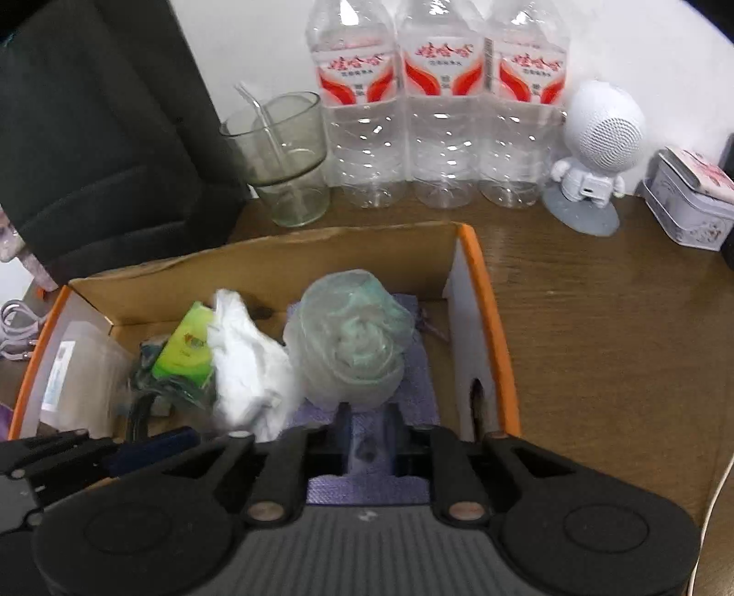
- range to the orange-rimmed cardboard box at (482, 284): 15.1 centimetres
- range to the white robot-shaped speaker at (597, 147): 19.2 centimetres
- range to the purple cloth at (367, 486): 16.5 centimetres
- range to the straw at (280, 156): 23.5 centimetres
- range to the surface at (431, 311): 22.0 centimetres
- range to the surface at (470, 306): 16.8 centimetres
